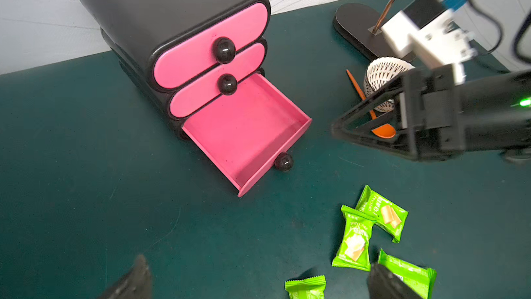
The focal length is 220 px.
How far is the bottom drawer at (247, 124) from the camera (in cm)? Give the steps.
Real size ≈ 16.2 cm
Opposite edges: (212, 160), (280, 92)
Size in the image = sqrt((280 - 212)^2 + (160 - 92)^2) = 96 px
Distance = focal length * real size / size in the image = 220 * 16.2 / 96 = 37.1 cm
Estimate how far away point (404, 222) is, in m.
0.348
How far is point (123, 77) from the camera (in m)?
0.442
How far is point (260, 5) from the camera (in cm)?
29.0
